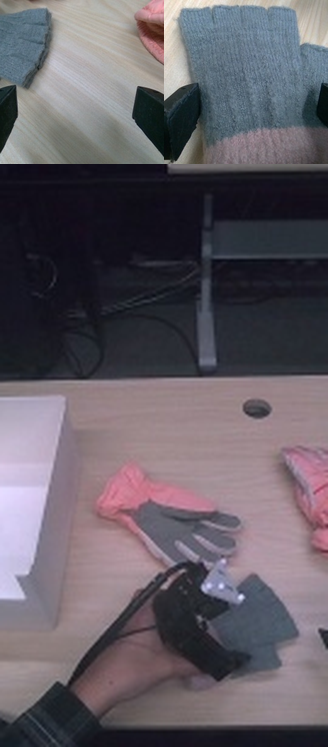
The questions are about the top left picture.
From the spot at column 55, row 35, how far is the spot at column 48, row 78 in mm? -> 57 millimeters.
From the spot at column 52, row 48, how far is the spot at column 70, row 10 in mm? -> 65 millimeters.
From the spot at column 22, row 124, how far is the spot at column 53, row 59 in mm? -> 71 millimeters.
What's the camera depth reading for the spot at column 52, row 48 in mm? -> 162 millimeters.
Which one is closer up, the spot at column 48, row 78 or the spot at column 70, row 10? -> The spot at column 48, row 78.
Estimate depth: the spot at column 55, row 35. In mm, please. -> 170 millimeters.
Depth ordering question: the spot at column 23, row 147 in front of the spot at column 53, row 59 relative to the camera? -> Yes.
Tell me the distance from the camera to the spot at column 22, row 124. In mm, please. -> 123 millimeters.
